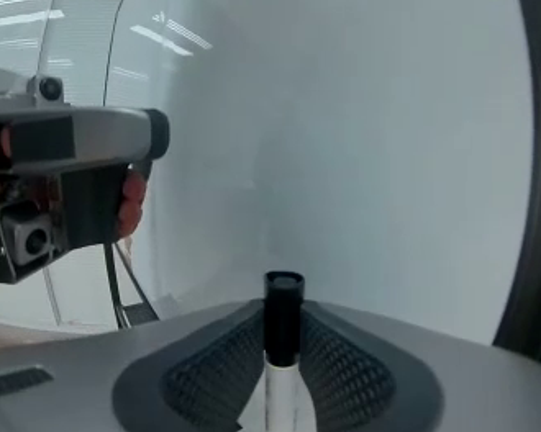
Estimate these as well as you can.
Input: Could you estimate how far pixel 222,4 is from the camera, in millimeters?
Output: 176 millimeters
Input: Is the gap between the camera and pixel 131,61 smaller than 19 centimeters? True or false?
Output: False
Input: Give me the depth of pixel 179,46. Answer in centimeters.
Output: 25.1 centimeters
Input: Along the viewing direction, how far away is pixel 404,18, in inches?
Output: 3.1 inches
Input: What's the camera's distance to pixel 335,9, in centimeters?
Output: 10.1 centimeters
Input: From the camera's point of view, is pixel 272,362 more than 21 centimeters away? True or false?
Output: False
